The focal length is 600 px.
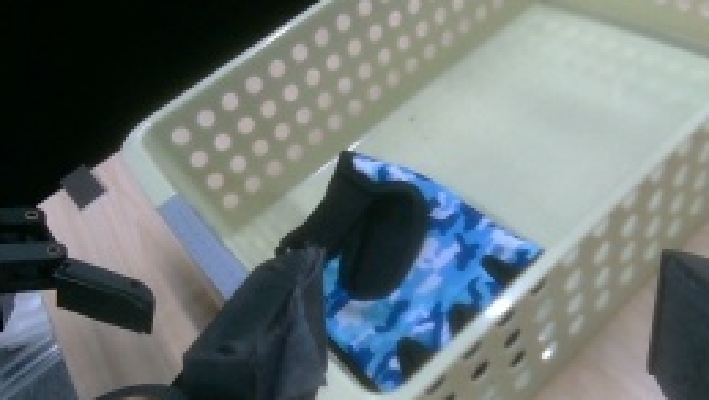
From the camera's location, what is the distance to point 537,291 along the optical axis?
7.09 inches

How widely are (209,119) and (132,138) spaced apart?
0.039 metres

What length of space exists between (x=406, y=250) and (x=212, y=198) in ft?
0.423

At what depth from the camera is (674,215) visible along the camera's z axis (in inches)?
8.53

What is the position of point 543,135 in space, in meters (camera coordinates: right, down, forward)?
(0.103, -0.035, 0.317)

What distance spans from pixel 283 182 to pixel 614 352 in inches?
8.16

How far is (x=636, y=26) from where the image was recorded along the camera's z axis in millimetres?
348

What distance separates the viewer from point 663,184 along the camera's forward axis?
0.649 ft

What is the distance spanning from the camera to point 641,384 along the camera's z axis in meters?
0.211

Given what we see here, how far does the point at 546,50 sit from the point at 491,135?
0.077m

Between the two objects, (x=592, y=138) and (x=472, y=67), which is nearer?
(x=592, y=138)

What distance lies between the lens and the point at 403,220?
26.4 centimetres

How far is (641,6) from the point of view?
338 mm

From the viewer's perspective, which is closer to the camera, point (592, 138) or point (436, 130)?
point (592, 138)

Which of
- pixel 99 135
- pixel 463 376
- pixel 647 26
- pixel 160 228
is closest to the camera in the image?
pixel 463 376

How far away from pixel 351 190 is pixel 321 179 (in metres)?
0.079

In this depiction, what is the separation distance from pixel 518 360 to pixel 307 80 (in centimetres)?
20.2

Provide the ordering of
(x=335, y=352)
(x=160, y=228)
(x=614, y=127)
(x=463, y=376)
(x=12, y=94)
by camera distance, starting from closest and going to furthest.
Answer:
(x=463, y=376)
(x=335, y=352)
(x=614, y=127)
(x=160, y=228)
(x=12, y=94)

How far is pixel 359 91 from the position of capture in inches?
14.05

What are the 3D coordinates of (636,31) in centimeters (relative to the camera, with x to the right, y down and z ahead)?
(16.8, -10.1, 34.4)

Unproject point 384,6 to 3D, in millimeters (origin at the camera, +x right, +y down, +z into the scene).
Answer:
(18, -107, 342)

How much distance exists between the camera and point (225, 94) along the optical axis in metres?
0.319
